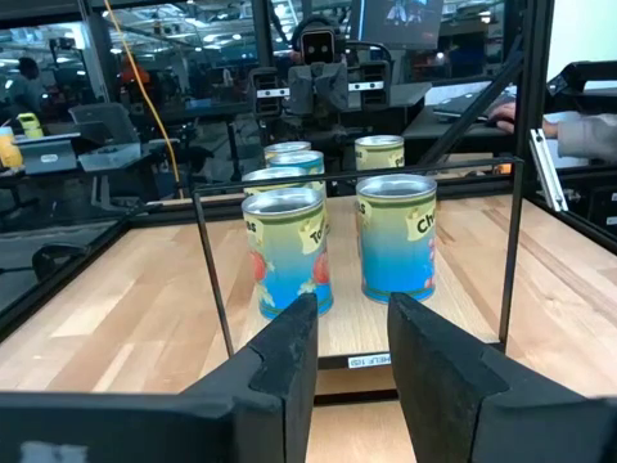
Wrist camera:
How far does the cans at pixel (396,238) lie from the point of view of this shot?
I'd say 340mm.

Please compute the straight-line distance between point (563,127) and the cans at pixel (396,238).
Around 620mm.

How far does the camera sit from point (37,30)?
It's 3014mm away.

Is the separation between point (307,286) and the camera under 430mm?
Yes.

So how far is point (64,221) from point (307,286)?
It comes to 3772mm.

